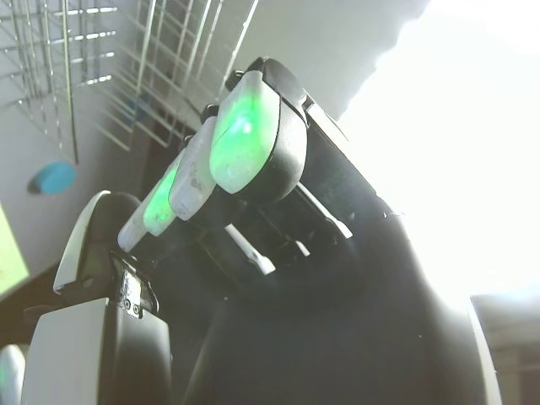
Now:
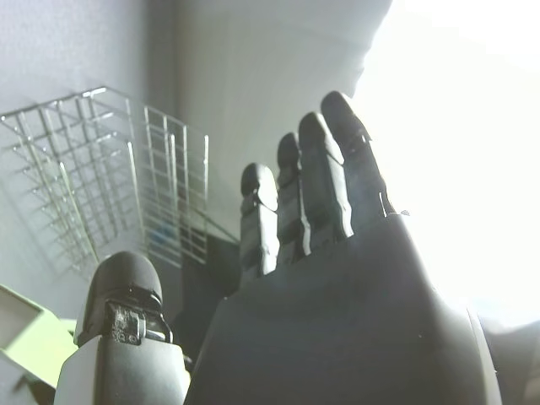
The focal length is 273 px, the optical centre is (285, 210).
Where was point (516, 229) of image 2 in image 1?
[518, 209]
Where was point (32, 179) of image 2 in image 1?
out of view
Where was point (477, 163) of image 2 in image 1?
[525, 130]
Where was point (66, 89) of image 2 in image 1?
out of view
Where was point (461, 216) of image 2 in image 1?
[476, 183]
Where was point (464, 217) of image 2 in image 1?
[478, 184]
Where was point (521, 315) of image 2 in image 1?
[473, 289]
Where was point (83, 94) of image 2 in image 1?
out of view
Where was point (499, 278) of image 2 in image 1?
[474, 253]
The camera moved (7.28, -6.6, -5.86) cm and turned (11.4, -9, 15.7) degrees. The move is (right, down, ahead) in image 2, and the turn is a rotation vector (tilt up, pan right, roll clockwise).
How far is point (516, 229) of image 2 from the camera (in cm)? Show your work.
Same point in image 1: (518, 209)
Lens distortion: small
With the camera's turn undone = (518, 209) rotated by (-11.4, 9, -15.7) degrees = (599, 187)
Parallax in x = 599 - 516 = 83 px
Pixels from centre = 599 - 285 = 314 px
Depth = (focal length * move right - pixels from centre * move ahead) / parallax = (273 * 7.28 - 314 * (-5.86)) / 83 = (1987.44 - (-1840.04)) / 83 = 3827.48 / 83 = 46.1 cm
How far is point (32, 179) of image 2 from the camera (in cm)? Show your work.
Same point in image 1: out of view, so can't triangulate
Depth by eye ≈ 30.2 cm
